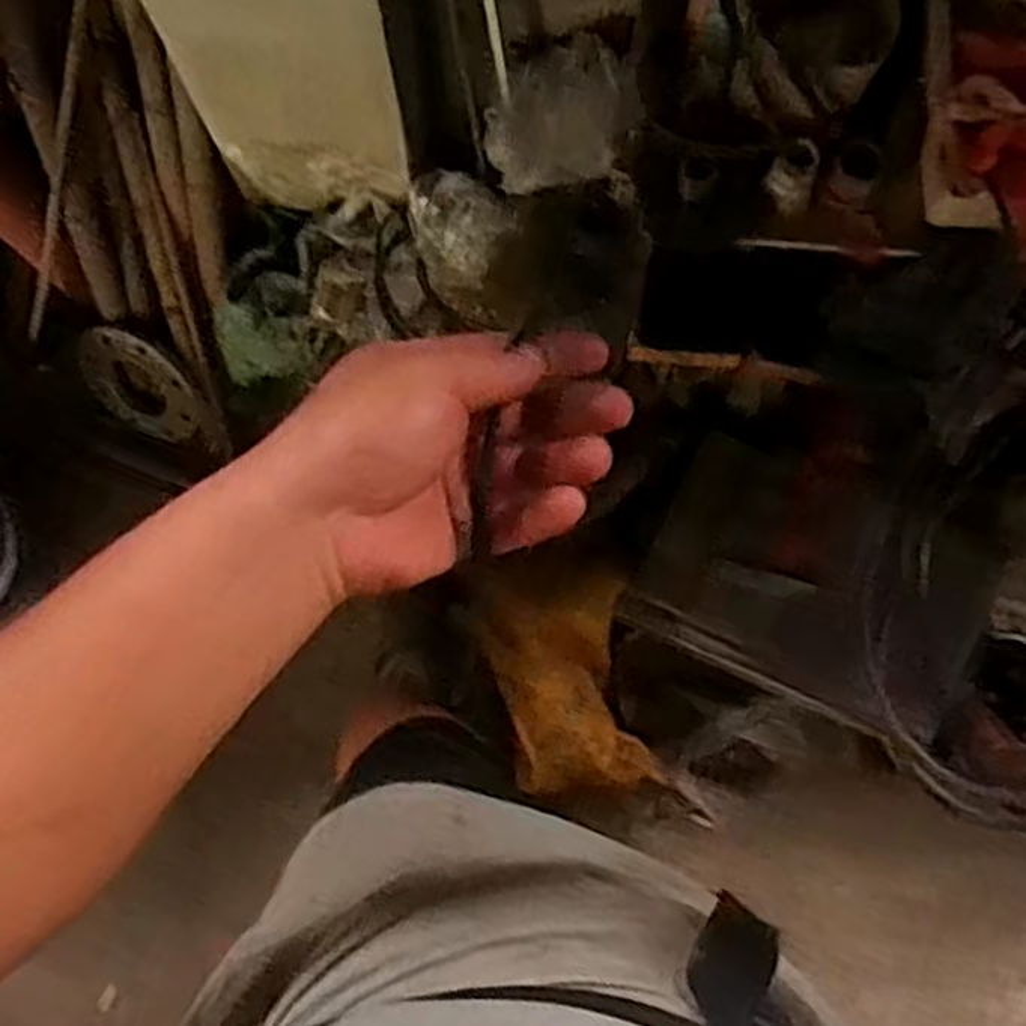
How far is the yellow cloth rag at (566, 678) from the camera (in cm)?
138.0
